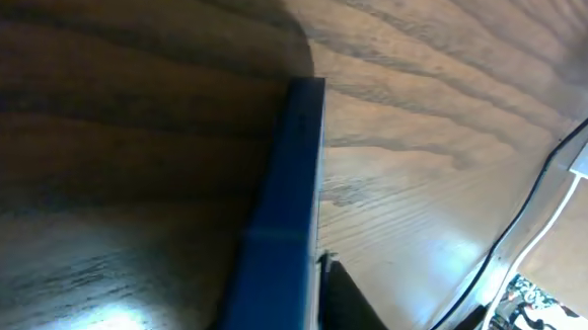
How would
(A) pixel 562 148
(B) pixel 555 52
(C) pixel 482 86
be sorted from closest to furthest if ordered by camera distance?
(C) pixel 482 86
(B) pixel 555 52
(A) pixel 562 148

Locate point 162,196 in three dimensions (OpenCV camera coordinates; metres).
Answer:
(-0.026, 0.006, 0.065)

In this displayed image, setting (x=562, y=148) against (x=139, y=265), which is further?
(x=562, y=148)

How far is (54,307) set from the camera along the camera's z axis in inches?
2.44

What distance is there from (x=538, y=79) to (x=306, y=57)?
17.0cm

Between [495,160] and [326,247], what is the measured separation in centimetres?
14.2

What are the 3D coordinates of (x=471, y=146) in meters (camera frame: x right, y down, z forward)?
(0.088, -0.009, 0.161)

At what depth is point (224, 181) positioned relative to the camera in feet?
0.240

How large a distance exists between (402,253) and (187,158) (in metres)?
0.143

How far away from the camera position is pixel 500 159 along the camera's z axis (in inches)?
8.04

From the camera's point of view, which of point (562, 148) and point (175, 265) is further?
point (562, 148)

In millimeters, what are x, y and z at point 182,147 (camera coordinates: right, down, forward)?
(-21, -3, 63)

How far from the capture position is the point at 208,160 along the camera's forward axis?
2.66 inches

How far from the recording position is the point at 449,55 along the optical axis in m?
0.105

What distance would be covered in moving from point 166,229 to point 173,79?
0.032 meters

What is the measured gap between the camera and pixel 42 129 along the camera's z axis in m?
0.047

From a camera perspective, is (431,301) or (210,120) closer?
(210,120)

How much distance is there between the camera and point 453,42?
4.03 inches

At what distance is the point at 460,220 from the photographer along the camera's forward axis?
0.704 ft

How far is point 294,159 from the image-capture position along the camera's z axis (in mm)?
62

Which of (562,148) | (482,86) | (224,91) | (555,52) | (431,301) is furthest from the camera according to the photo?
(562,148)
